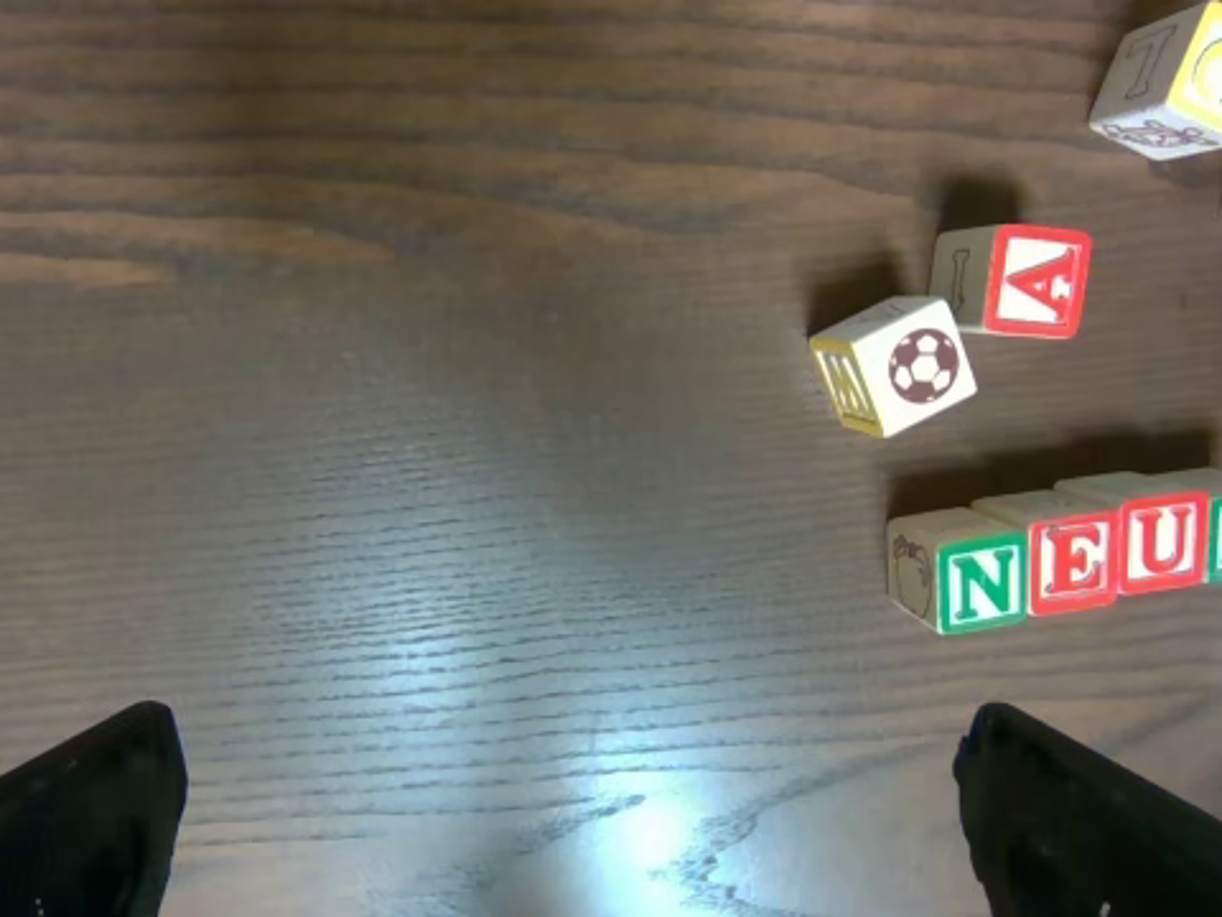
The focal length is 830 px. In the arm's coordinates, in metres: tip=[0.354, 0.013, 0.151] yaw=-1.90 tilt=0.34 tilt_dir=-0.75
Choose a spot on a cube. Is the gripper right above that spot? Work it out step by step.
Cube: at (1195, 75)
Where the gripper would land: (484, 494)
Error right in the picture ≈ 0.195 m
Error up in the picture ≈ 0.122 m
Picture right, in the arm's axes = (cos(yaw), sin(yaw)) = (cos(-1.90), sin(-1.90)) = (-0.323, -0.946)
Picture up, in the arm's axes = (-sin(yaw), cos(yaw)) = (0.946, -0.323)
Move = error right · picture right + error up · picture up = 0.195 · (-0.323, -0.946) + 0.122 · (0.946, -0.323) = (0.052, -0.224) m
Goal = tip + move = (0.354, 0.013) + (0.052, -0.224) = (0.406, -0.211) m
Length of the move = √(0.052² + (-0.224)²) = 0.230 m
Lined up (within 0.02 m)? 0.230 ≥ 0.02, so no
